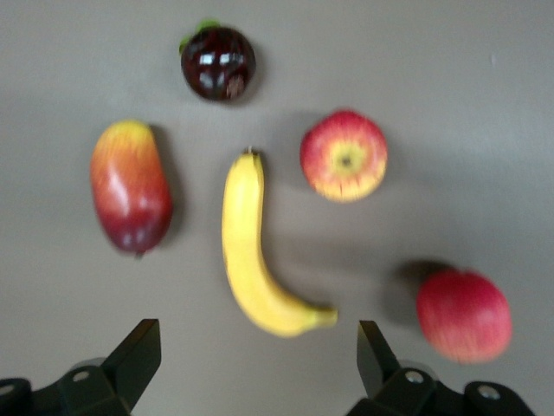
[request] Which lies at a shorter distance from the camera: the oblong red-yellow mango seen at x=131, y=185 or the point at x=300, y=316?
[reply] The oblong red-yellow mango seen at x=131, y=185.
[request] Check whether the point at x=402, y=386 lies at a greater depth than the point at x=487, y=168. Write 1 for yes and 0 for no.
[reply] 0
[request] Which of the point at x=154, y=48 or the point at x=100, y=379 is the shorter distance from the camera?
[reply] It's the point at x=100, y=379.
[request] Estimate the camera's range to the point at x=404, y=44. Roughly is fine.
[reply] Roughly 29 centimetres.
